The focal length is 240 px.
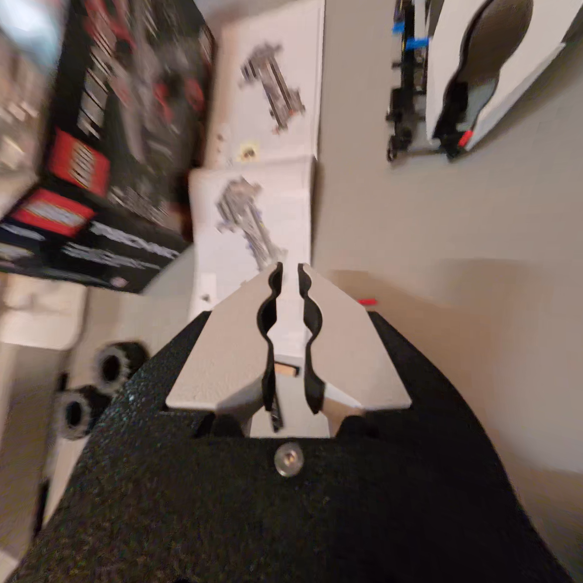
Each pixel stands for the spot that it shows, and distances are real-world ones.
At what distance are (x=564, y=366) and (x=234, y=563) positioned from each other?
0.785 feet

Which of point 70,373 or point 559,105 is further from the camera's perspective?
point 70,373

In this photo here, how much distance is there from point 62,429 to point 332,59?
48.5 centimetres

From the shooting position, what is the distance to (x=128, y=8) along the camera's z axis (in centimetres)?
19.3

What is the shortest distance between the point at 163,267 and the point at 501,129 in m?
0.34

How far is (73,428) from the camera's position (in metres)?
0.26

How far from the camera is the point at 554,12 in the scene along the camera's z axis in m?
0.13

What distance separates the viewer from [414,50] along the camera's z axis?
0.654 ft

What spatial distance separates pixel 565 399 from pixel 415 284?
12.2 centimetres

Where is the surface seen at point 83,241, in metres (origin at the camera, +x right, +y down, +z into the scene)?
(-0.166, -0.040, 0.195)

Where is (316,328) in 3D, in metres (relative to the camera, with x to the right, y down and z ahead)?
(0.010, 0.015, 0.103)

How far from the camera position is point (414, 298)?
0.20 metres

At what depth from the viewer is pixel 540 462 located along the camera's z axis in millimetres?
168

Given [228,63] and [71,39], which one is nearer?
[71,39]

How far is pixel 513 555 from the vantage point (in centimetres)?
3.9

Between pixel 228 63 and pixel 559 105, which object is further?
pixel 228 63

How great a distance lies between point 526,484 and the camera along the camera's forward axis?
16.9 centimetres

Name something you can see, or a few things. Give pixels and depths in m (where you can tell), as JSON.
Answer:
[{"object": "black lego box", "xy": [110, 142], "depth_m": 0.184}, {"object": "assembly", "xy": [404, 94], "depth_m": 0.199}, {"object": "loose red pin", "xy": [367, 301]}]
